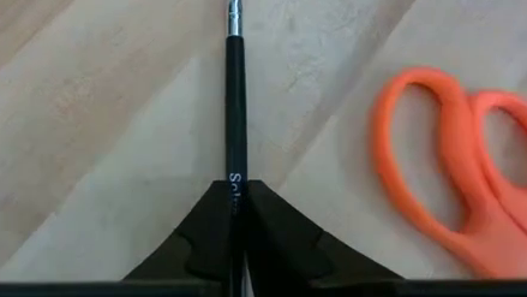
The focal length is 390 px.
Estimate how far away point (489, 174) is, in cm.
11.8
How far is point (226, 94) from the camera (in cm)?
12.3
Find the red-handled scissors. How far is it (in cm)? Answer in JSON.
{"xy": [504, 242], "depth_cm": 11.6}
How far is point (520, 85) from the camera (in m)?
0.136
